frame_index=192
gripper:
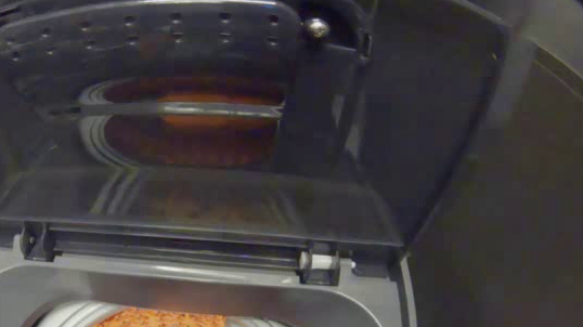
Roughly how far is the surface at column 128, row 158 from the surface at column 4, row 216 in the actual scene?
13 cm.
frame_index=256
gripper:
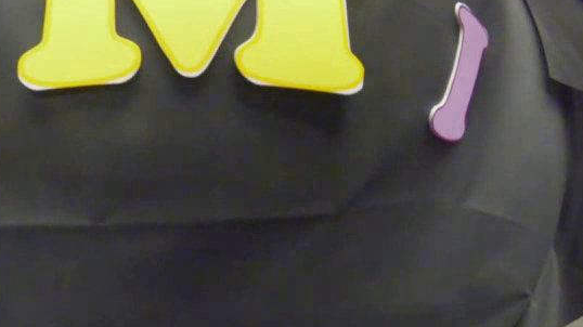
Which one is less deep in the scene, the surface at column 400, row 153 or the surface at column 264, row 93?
The surface at column 264, row 93.
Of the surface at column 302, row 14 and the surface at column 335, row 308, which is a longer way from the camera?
The surface at column 335, row 308.
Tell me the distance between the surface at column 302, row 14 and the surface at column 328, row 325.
53 cm.
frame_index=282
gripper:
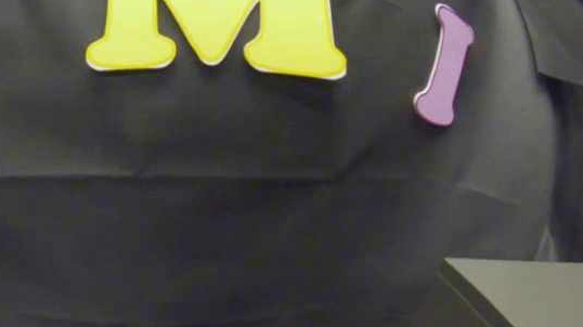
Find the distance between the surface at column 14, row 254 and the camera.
41 cm.
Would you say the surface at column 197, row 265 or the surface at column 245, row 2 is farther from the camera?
The surface at column 197, row 265.
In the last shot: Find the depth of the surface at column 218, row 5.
43 cm.
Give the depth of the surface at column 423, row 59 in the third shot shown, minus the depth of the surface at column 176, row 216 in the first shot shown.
35 cm.
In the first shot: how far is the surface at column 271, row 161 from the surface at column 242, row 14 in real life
10 cm.
